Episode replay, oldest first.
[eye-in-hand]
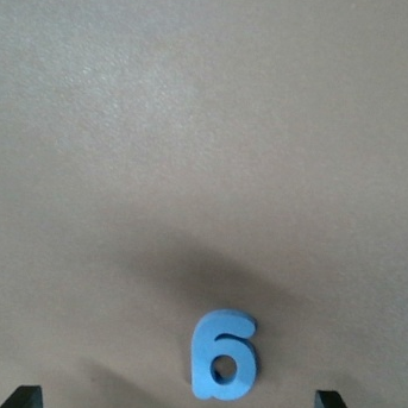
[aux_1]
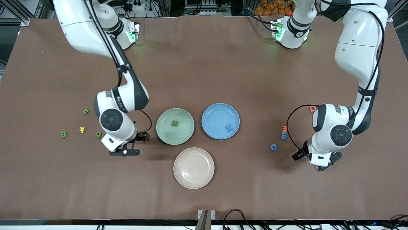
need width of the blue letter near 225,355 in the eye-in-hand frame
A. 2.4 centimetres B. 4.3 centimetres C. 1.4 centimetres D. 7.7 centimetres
A. 2.4 centimetres
